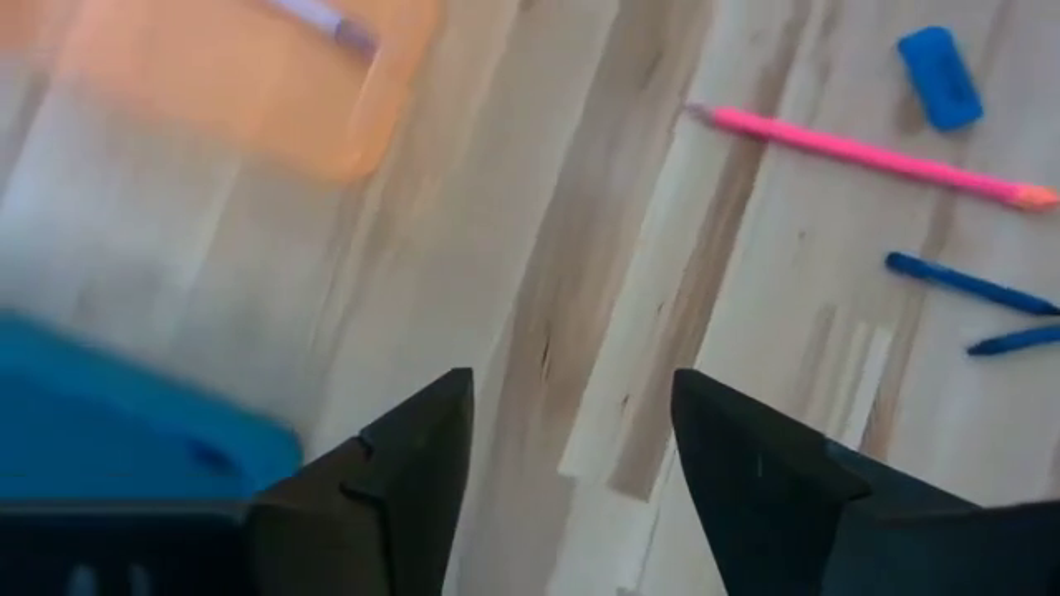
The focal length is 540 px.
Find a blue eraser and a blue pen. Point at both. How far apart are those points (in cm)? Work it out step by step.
Blue eraser: at (939, 75), depth ≈ 25.7 cm
Blue pen: at (903, 264), depth ≈ 25.3 cm
Offset in the image plane ≈ 9.4 cm
Depth offset = 25.7 - 25.3 = 0.4 cm
Distance = sqrt(offset in the image plane^2 + depth offset^2) = sqrt(9.4^2 + 0.4^2) = 9.4 cm
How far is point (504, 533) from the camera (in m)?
0.241
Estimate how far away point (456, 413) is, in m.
0.085
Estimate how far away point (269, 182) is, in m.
0.239
